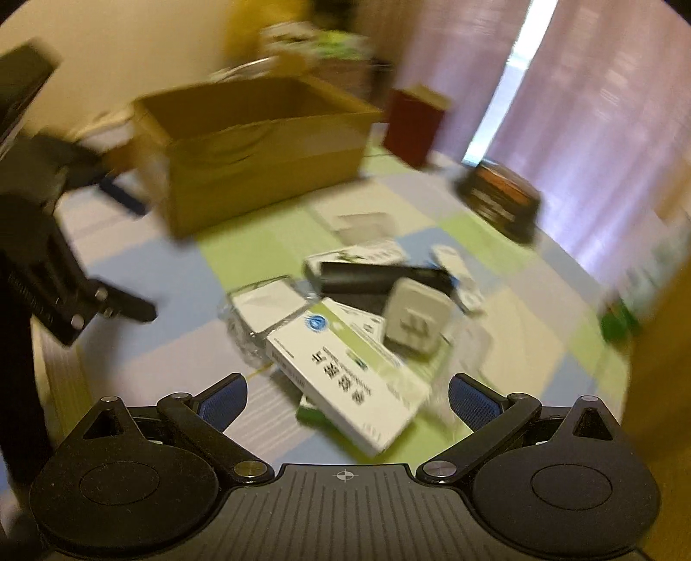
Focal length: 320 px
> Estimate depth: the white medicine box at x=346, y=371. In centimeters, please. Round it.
Around 24 centimeters
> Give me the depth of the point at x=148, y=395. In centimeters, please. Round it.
Around 23 centimeters
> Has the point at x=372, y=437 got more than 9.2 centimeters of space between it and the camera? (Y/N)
Y
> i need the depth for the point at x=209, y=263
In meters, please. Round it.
Around 0.34 meters
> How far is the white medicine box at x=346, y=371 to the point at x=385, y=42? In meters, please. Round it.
Around 2.03 meters
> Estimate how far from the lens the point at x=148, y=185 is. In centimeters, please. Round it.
Around 37 centimeters
